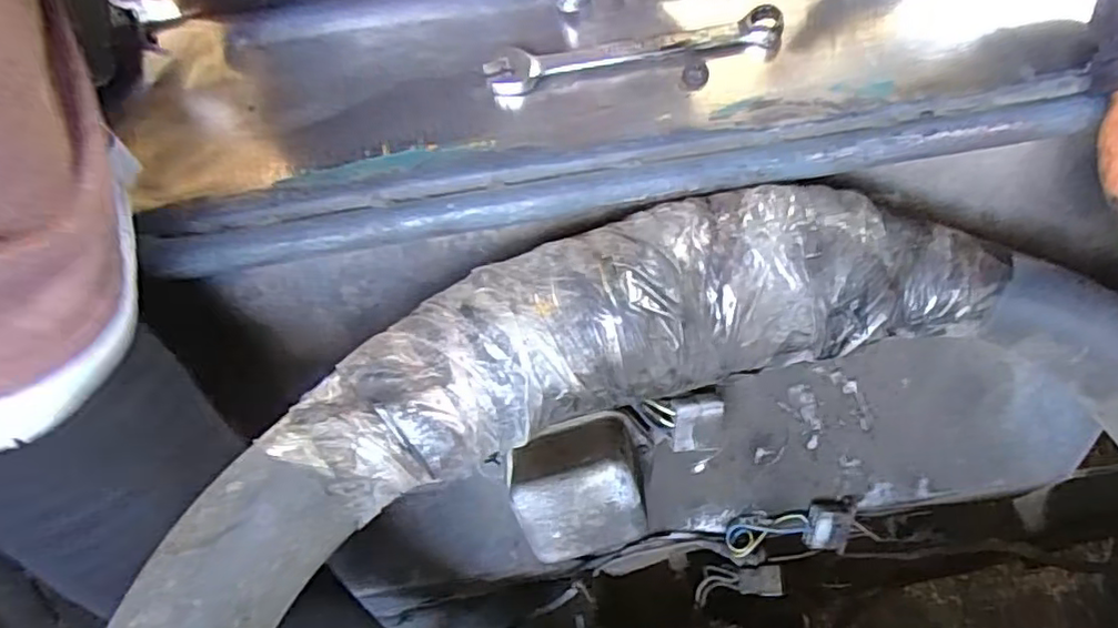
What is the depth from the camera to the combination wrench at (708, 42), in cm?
33.3
